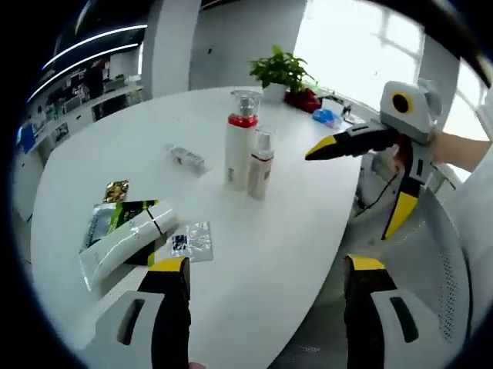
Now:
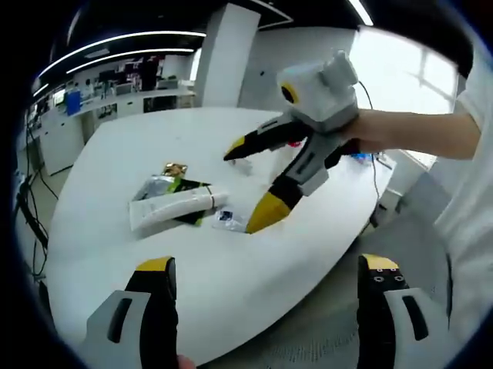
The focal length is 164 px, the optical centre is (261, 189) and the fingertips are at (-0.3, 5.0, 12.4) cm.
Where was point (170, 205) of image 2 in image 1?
[113, 249]
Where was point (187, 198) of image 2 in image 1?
[127, 235]
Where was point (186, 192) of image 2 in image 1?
[126, 225]
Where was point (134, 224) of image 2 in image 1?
[89, 283]
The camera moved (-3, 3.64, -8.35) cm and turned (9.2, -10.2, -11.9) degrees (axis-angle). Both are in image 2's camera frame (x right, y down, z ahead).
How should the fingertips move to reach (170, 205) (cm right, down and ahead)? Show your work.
Match in image 1: (113, 249)
Lens distortion: too large to triangulate
Depth by eye ≈ 23.8 cm
Right of the camera ≈ -15.0 cm
Down from the camera ≈ 2.7 cm
Offset = (right, down, depth) - fingertips = (-15.0, 2.7, 23.8) - (-0.3, 5.0, 12.4) = (-14.7, -2.3, 11.4) cm
Would the fingertips close on that exact spot? no
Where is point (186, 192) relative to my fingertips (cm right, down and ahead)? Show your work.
Match in image 1: (126, 225)
Lens distortion: large, but it has little effect on this depth
Corrected for the turn = (126, 225) rotated by (-9.2, 10.2, 11.9) degrees = (159, 224)
Parallax in y = 224 - 192 = 32 px
Pixels from centre = 224 - 189 = 35 px
Depth = (focal length · move down - pixels from centre · move ahead) / parallax = (164 · 3.64 - 35 · (-8.35)) / 32 = (596.96 - (-292.25)) / 32 = 889.21 / 32 = 27.8 cm
Right of the camera ≈ -14.0 cm
Down from the camera ≈ 0.6 cm
Offset = (right, down, depth) - fingertips = (-14.0, 0.6, 27.8) - (-0.3, 5.0, 12.4) = (-13.7, -4.4, 15.4) cm
Would the fingertips close on that exact spot? no
